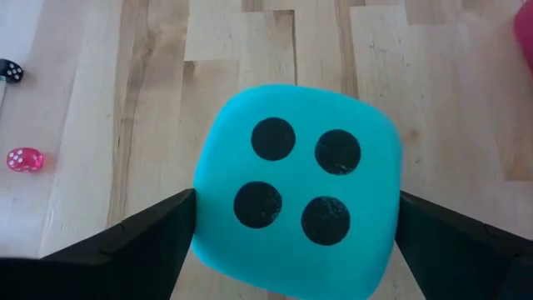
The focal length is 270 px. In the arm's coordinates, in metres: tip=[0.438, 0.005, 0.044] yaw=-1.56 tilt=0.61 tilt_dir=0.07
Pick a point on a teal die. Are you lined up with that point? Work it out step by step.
Teal die: at (296, 192)
Spot straight below the gripper: (293, 199)
Offset right in the image ≈ 0.001 m
Offset up in the image ≈ 0.001 m
Image right, in the arm's axes = (cos(yaw), sin(yaw)) = (cos(-1.56), sin(-1.56)) = (0.011, -1.000)
Image up, in the arm's axes = (-sin(yaw), cos(yaw)) = (1.000, 0.011)
Move = offset right * image right + offset up * image up = 0.001 * (0.011, -1.000) + 0.001 * (1.000, 0.011) = (0.001, -0.001) m
Target = tip + move = (0.438, 0.005) + (0.001, -0.001) = (0.439, 0.004) m
Length of the move = sqrt(0.001^2 + (-0.001)^2) = 0.001 m
Lined up (within 0.02 m)? 0.001 < 0.02, so yes
